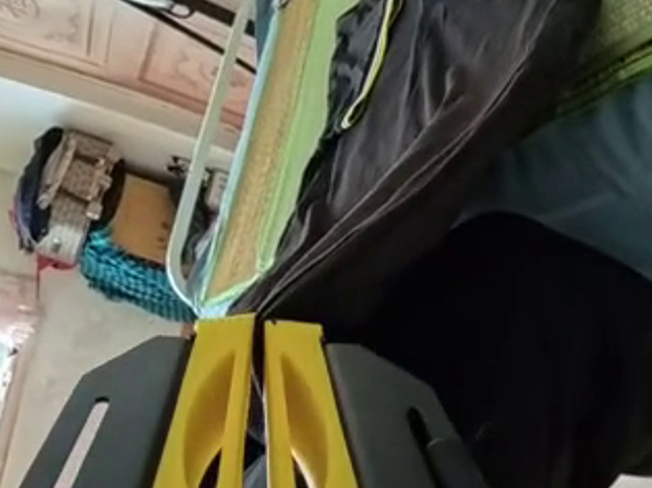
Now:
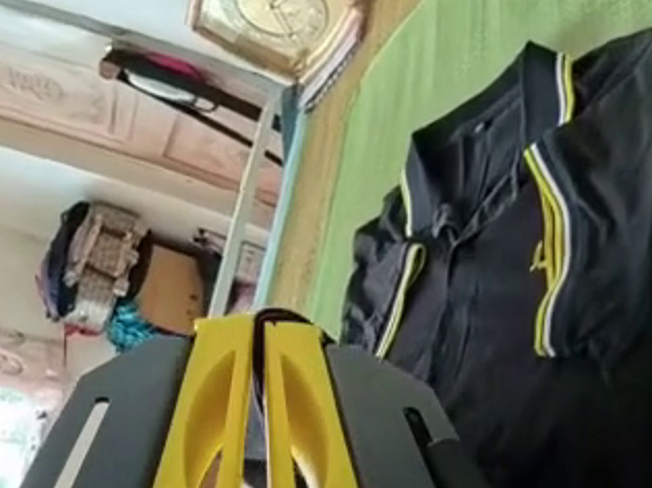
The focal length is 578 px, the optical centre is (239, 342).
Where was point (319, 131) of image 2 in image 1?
[292, 21]
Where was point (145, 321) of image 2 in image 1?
[118, 247]
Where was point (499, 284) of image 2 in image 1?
[457, 37]
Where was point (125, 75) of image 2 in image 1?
out of view
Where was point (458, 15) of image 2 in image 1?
out of view
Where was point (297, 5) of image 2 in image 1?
out of view
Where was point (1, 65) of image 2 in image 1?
out of view
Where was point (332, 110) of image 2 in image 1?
out of view
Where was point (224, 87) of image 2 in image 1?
out of view
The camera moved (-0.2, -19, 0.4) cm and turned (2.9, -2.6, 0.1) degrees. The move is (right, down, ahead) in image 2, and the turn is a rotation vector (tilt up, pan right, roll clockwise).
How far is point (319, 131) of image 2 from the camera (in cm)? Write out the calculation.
In image 1: (292, 21)
Lens distortion: too large to triangulate
Depth ~ 110.9 cm
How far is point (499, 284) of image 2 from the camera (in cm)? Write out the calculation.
In image 1: (457, 37)
Lens distortion: too large to triangulate
Depth ~ 43.1 cm
